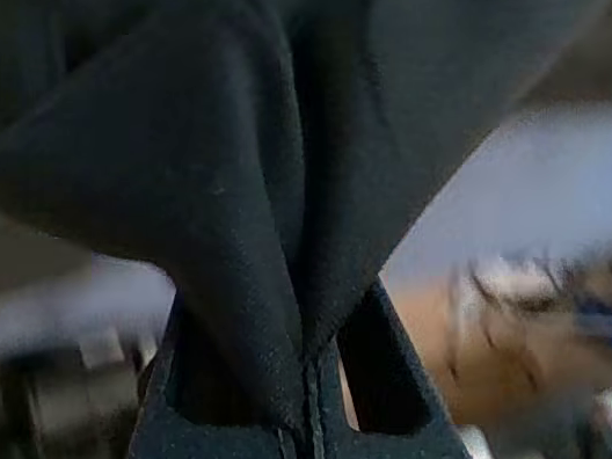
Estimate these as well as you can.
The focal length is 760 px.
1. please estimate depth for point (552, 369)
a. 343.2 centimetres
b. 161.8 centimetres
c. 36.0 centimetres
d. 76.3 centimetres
b
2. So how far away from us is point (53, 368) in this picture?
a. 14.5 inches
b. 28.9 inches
b
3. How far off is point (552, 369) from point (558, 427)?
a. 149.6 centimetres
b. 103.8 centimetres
b
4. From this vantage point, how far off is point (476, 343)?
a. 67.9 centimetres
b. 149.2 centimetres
b
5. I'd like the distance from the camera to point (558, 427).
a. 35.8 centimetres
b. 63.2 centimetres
b
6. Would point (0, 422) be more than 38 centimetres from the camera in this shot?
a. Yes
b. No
a
